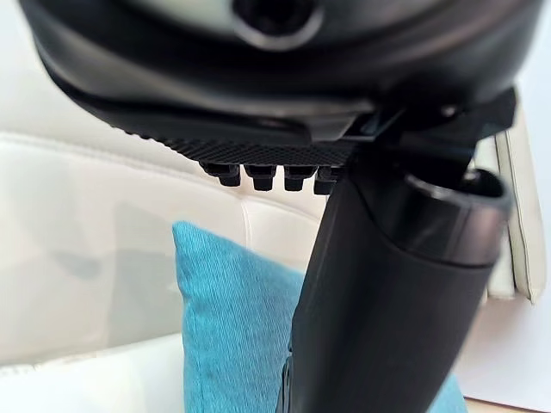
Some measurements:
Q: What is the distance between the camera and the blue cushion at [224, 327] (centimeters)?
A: It's about 18.3 cm away.
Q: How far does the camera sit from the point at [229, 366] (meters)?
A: Roughly 0.173 m.
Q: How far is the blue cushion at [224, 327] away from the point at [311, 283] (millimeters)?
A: My estimate is 131 mm.
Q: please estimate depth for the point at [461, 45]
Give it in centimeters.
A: Around 4.2 cm.
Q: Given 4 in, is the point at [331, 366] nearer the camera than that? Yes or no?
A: Yes.
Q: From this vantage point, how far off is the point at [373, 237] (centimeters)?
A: It's about 5.7 cm away.
